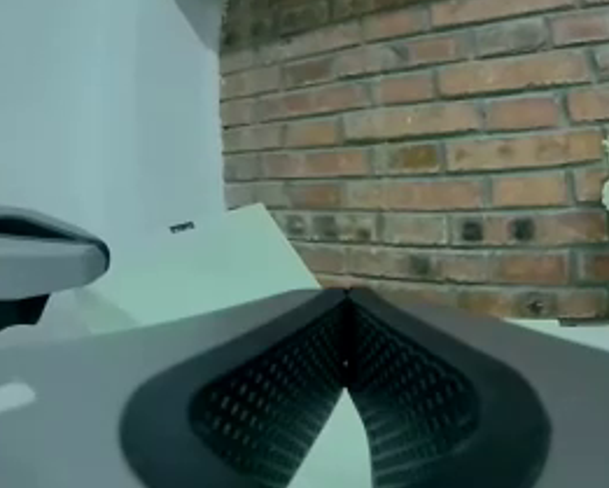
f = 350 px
### From where this photo was taken, how far away is the point at (x=577, y=304), in inches? Reply in plain English.
It's 17.9 inches away.

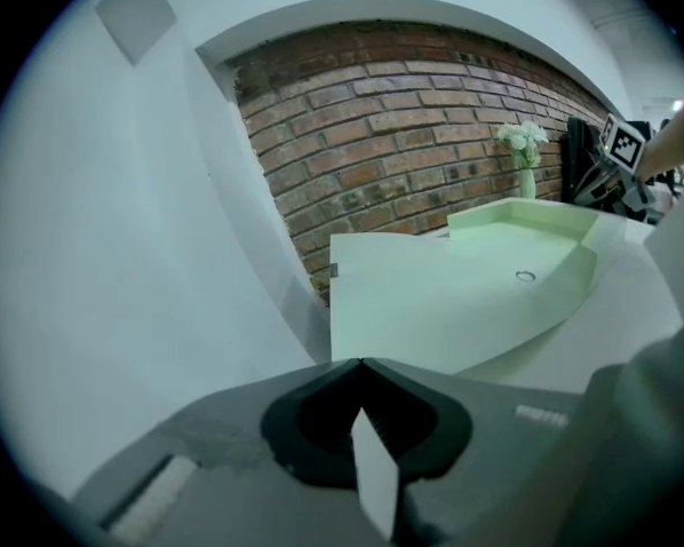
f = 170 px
### From where this photo was taken, how far away is the point at (x=231, y=215), in inches? Reply in plain English.
It's 10.5 inches away.

